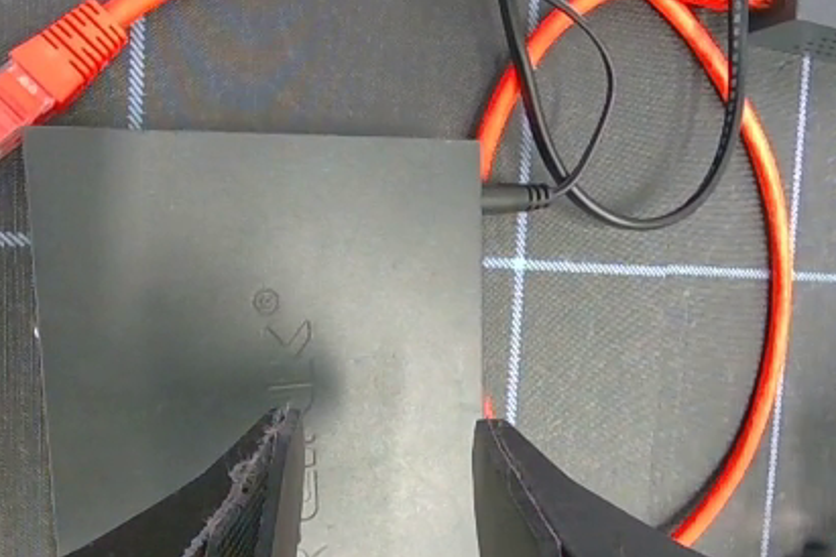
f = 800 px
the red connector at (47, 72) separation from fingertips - 101 millimeters
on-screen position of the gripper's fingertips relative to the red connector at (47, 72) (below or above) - below
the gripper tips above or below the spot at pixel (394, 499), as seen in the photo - above
